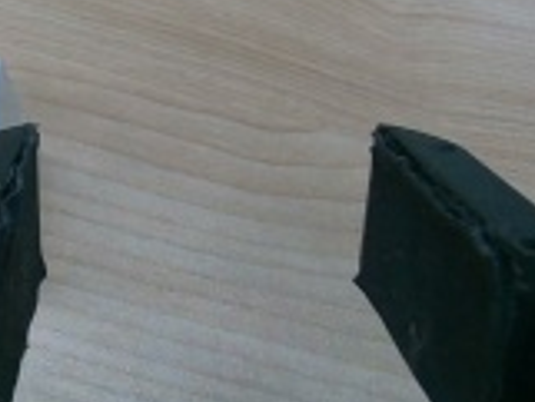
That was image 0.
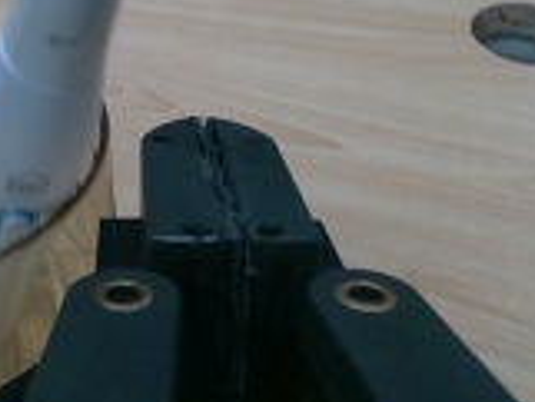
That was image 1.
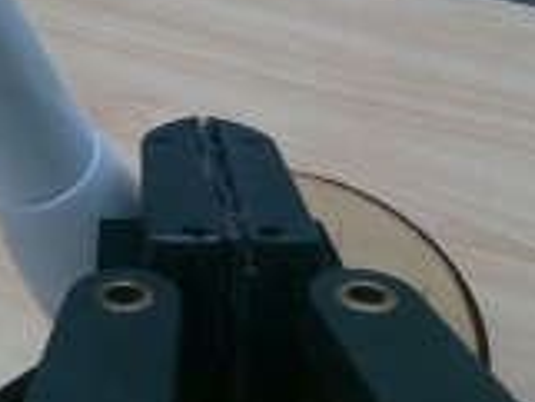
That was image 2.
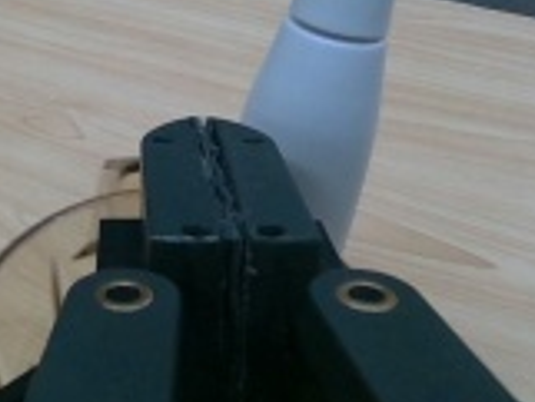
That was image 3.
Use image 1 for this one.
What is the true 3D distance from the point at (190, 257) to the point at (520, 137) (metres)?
about 0.243 metres
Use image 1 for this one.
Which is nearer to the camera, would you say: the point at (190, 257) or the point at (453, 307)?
the point at (190, 257)
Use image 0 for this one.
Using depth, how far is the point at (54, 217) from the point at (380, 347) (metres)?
about 0.077 metres
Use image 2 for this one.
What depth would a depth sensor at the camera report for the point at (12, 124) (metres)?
about 0.092 metres
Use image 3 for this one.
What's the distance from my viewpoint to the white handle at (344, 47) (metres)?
about 0.135 metres
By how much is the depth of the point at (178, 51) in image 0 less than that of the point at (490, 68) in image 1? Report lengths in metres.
0.136 metres
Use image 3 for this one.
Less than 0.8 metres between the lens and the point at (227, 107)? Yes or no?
yes
